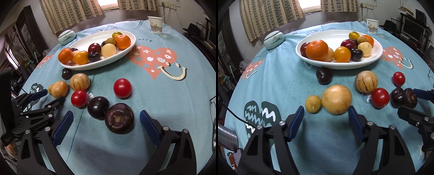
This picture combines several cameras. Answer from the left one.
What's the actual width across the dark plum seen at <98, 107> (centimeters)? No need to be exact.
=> Roughly 3cm.
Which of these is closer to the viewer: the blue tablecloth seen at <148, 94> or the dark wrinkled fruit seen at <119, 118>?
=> The dark wrinkled fruit.
